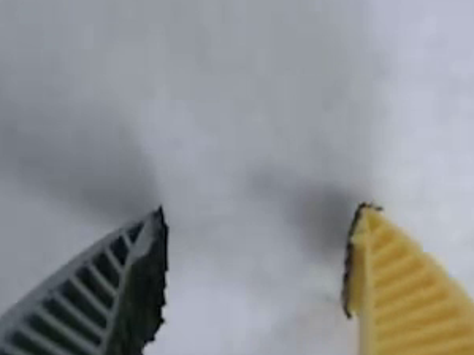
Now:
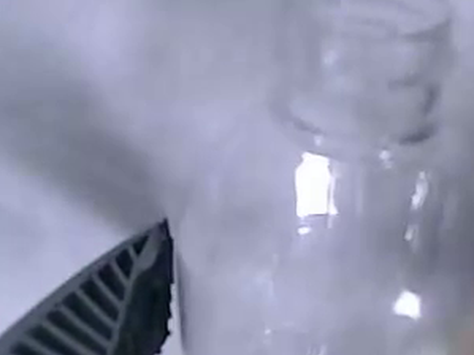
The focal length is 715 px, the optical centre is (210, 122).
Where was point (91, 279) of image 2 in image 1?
on the gripper
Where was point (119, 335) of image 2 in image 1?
on the gripper
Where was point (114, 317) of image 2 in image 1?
on the gripper
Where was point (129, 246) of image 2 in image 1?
on the gripper
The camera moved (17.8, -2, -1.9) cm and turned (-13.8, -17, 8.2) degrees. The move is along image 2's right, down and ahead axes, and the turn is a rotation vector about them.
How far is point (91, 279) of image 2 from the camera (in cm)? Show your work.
In image 1: it moves with the camera, so can't triangulate
Depth: about 10.8 cm
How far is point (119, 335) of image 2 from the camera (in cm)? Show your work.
In image 1: it moves with the camera, so can't triangulate
Depth: about 9.9 cm
